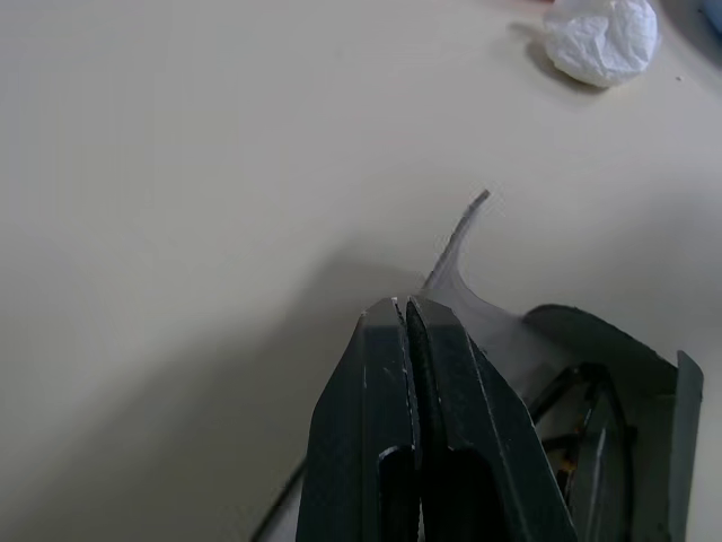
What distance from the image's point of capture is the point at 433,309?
82 mm

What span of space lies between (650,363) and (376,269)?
9.5cm

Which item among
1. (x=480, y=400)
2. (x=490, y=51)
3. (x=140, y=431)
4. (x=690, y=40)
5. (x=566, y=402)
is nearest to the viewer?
(x=480, y=400)

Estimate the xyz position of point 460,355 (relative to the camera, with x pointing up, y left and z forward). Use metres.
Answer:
(-0.013, -0.016, 0.070)

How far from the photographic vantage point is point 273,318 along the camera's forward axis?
14.5 centimetres

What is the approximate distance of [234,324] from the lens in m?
0.141

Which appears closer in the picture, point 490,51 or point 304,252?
point 304,252

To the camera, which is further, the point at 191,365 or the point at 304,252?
the point at 304,252

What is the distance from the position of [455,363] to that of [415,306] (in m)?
0.018

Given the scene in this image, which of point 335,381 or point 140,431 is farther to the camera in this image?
point 140,431

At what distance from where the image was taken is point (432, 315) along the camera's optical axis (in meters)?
0.080

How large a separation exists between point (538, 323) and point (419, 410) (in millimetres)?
112

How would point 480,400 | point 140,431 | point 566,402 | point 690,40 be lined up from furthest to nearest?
point 690,40, point 566,402, point 140,431, point 480,400

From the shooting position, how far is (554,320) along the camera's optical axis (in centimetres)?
15.8

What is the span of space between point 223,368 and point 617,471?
0.410ft

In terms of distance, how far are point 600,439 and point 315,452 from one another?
0.392 feet

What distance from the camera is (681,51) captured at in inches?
11.71

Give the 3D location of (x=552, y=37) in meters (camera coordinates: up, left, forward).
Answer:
(0.136, -0.110, 0.252)

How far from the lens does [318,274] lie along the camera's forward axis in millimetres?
156

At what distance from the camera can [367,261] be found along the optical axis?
163mm

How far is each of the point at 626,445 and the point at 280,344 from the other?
0.377ft

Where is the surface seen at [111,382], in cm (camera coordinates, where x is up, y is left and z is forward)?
(-3.1, 7.2, 12.6)

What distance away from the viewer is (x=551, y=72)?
0.834 ft
